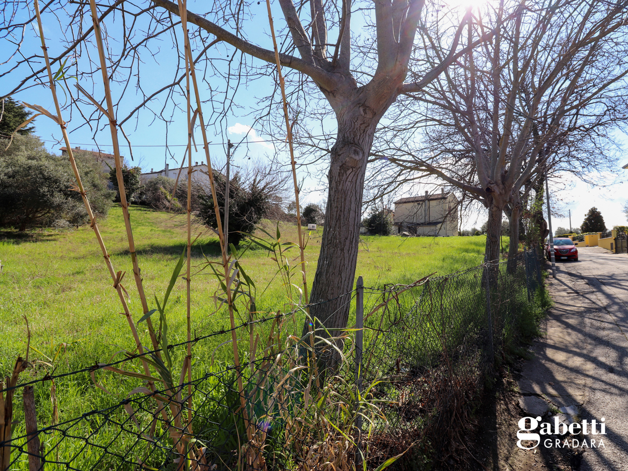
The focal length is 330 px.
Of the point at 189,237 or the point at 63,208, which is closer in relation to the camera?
the point at 189,237

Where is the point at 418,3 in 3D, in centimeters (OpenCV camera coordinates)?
(97, -214, 303)

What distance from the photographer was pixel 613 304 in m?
7.75

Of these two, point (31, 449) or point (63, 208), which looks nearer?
point (31, 449)

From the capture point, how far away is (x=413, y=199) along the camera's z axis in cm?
844

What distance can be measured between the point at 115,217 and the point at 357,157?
79.3 ft

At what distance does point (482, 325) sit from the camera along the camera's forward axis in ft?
14.0

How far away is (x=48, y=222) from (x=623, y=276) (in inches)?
979

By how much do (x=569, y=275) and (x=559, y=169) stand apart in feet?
19.9

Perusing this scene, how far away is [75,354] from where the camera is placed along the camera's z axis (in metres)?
3.92

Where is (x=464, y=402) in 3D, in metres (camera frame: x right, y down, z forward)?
(1.38, 1.53, 3.01)

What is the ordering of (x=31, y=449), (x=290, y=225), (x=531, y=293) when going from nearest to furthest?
(x=31, y=449) < (x=531, y=293) < (x=290, y=225)

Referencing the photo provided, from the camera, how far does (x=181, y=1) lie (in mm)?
1236

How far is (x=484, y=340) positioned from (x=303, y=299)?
2.36m

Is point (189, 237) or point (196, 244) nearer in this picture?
point (189, 237)

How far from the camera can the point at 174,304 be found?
22.1 feet

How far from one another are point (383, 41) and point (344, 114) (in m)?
0.76

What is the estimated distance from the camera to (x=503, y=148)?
6.91 meters

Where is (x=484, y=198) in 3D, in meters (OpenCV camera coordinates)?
(3.90, -0.85, 7.51)

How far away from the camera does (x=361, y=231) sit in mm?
33121

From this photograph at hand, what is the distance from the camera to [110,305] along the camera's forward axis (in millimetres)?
6214

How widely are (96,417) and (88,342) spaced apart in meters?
2.04

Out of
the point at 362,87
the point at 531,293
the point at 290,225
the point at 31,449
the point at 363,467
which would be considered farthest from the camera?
the point at 290,225
